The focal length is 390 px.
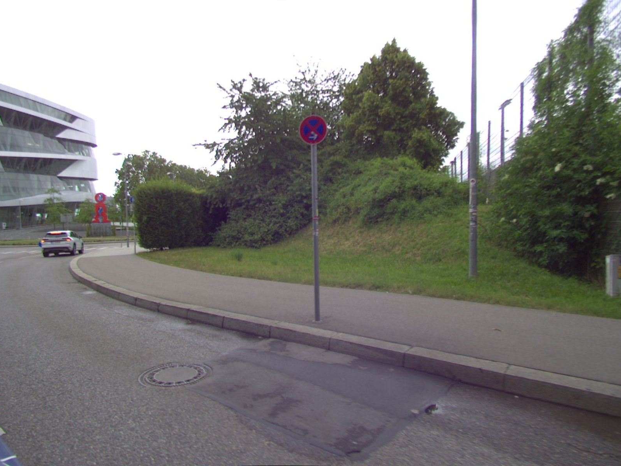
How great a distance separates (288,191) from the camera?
24.5m

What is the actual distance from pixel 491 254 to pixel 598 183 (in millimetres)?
2792

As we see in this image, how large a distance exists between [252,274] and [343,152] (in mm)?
16594

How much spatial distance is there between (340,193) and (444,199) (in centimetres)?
724

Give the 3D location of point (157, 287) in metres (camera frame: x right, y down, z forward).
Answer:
(-3.78, 1.31, 9.29)

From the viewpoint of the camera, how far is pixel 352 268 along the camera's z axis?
1241cm

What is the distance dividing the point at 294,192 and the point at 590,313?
17857 millimetres

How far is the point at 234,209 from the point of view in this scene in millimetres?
25169

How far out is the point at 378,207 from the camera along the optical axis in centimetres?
1727

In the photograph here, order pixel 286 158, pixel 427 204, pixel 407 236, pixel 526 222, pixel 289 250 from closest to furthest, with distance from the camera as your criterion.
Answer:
pixel 526 222, pixel 407 236, pixel 427 204, pixel 289 250, pixel 286 158

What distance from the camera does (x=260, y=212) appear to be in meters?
23.7

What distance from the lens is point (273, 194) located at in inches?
959

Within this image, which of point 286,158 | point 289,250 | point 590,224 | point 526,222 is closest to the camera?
point 590,224

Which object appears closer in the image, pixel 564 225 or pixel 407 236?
pixel 564 225

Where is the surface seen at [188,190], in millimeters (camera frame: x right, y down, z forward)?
(-7643, -2553, 23762)

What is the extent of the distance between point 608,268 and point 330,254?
9.65 metres

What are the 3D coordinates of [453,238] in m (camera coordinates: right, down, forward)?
(4.44, 0.16, 12.43)

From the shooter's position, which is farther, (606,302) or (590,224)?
(590,224)

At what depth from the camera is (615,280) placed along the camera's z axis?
6.97m

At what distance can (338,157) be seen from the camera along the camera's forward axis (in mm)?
25639

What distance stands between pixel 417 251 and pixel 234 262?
680 centimetres

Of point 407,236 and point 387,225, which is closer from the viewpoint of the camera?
point 407,236

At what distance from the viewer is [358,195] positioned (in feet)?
63.7
